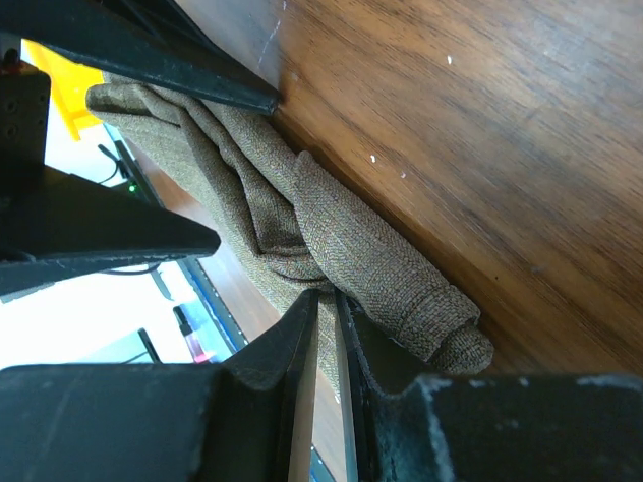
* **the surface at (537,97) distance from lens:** 6.7 centimetres
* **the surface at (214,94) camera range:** 12.3 centimetres
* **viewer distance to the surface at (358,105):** 10.8 centimetres
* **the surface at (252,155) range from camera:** 14.7 centimetres
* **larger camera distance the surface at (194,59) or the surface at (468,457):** the surface at (194,59)
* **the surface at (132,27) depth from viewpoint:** 10.5 centimetres
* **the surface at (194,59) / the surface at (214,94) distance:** 1.1 centimetres
